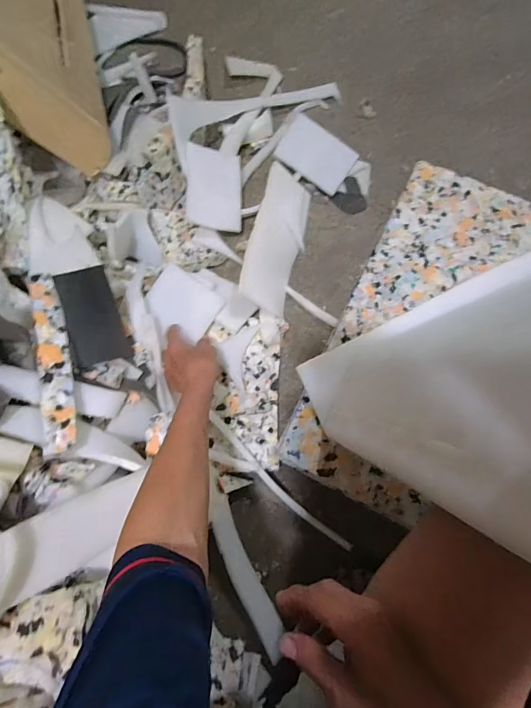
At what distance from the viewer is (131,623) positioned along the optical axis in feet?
0.820

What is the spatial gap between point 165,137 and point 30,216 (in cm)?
26.6

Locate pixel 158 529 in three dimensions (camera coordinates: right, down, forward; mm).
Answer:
(-91, 150, 329)

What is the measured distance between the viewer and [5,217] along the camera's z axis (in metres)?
0.586

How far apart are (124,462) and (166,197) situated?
50.0 centimetres

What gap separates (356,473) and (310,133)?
2.198 feet

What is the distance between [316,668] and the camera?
28.7 cm

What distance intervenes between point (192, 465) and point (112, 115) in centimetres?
75.3

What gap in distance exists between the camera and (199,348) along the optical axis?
53.5 centimetres

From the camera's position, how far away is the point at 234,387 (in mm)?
663

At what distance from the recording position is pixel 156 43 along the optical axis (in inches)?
36.46

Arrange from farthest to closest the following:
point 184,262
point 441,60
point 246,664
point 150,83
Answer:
point 441,60 → point 150,83 → point 184,262 → point 246,664

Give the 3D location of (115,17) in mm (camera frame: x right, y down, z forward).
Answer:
(-374, -839, 963)

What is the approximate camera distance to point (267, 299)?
70.4cm

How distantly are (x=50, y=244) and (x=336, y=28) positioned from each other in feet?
3.026

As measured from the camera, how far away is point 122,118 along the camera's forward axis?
79.2 cm

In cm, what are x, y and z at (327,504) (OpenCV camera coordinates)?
(10.2, 24.7, 63.7)

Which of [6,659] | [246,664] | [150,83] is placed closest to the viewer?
[6,659]

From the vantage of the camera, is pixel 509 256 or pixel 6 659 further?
pixel 509 256

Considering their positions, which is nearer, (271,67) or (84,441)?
(84,441)

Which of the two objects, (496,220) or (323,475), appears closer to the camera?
(323,475)

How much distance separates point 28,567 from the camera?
0.375 metres

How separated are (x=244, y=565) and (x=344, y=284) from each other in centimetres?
52.1
